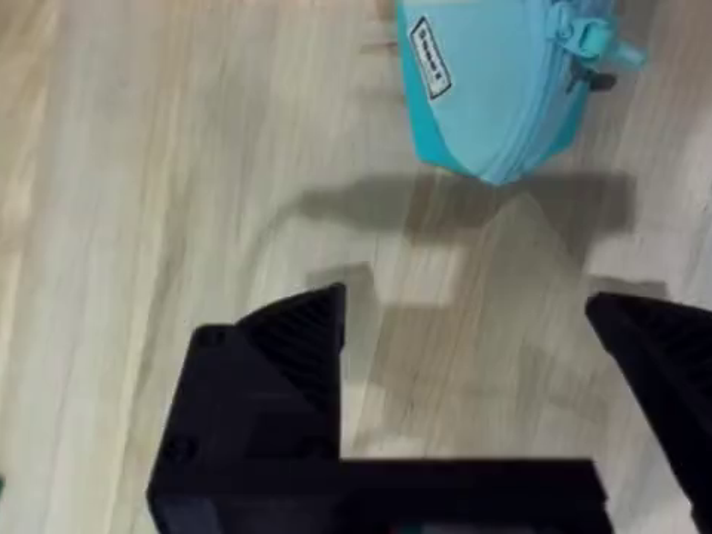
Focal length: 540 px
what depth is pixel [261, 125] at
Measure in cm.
I'd say 29.9 cm.
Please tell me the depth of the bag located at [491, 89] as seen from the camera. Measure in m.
Maybe 0.213 m.
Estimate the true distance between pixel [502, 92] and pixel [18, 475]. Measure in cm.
About 36.7 cm.
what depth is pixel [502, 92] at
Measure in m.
Roughly 0.209 m from the viewpoint.
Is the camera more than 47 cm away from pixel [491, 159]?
No.
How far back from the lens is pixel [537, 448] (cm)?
Pixel [537, 448] sits about 28.4 cm away.
